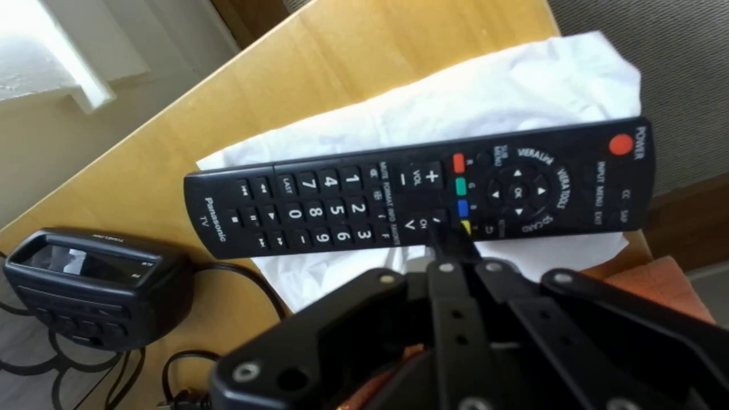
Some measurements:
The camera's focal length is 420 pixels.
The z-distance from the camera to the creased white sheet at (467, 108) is 18.6 cm.
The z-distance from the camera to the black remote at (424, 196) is 18.9 cm.
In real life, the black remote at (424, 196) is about 21.4 cm long.
